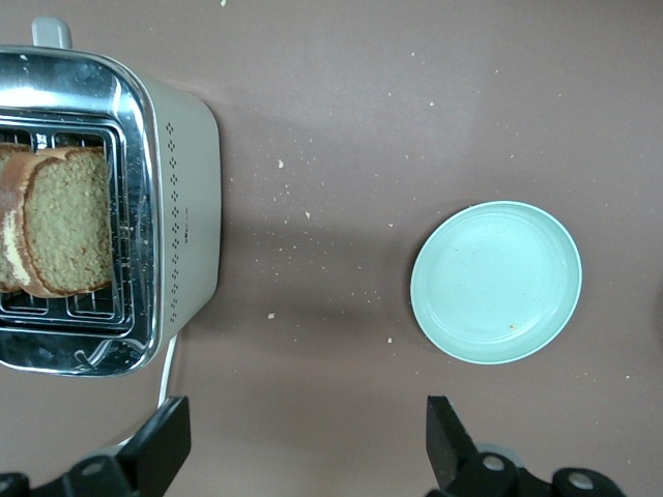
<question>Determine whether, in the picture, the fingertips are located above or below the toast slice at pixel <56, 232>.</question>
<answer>In the picture, the fingertips are below the toast slice at pixel <56, 232>.</answer>
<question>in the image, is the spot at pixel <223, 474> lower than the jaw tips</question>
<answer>Yes.</answer>
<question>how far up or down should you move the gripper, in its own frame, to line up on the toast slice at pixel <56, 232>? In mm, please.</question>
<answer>The gripper should go 67 mm up.</answer>
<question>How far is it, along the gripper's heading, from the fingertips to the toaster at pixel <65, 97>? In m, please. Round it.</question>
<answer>Estimated 0.12 m.</answer>
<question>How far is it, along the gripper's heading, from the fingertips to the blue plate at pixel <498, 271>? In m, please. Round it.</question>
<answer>Estimated 0.32 m.</answer>
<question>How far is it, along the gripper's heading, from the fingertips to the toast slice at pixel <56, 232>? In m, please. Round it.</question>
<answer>Estimated 0.11 m.</answer>
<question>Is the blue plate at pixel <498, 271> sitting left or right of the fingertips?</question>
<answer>Right, no doubt.</answer>
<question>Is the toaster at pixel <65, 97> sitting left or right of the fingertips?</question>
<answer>Left, as far as I can tell.</answer>
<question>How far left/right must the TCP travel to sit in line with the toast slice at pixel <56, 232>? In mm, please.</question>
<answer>Something like 177 mm to the left.</answer>
